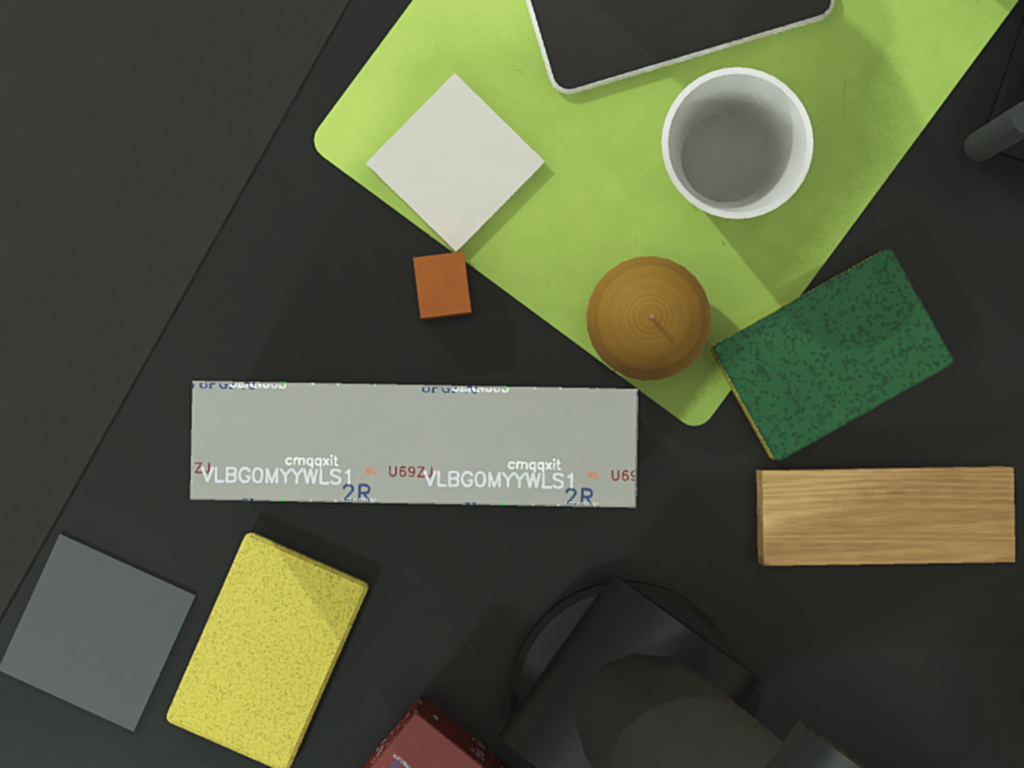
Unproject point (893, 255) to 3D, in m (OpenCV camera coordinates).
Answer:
(0.196, -0.066, 1.984)

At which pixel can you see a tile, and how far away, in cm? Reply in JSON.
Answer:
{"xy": [455, 162], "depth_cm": 201.4}

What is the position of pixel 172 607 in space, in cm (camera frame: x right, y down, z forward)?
(-17.7, 11.6, 201.6)

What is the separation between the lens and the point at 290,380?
202.2cm

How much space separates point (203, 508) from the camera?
6.630 ft

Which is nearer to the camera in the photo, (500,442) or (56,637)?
(500,442)

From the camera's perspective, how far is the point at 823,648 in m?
2.020

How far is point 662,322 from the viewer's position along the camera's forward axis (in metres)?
1.962

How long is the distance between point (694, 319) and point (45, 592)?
0.367m

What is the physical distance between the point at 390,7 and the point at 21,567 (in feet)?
3.415

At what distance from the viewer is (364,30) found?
6.640 ft

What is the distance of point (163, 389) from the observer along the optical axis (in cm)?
202.2

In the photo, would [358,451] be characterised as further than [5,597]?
No

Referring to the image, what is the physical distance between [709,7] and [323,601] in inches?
14.48

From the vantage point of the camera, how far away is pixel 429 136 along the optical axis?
2.014 metres

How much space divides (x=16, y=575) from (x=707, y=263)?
107.4 cm

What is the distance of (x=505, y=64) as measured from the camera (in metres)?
2.022

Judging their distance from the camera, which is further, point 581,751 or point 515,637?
point 515,637
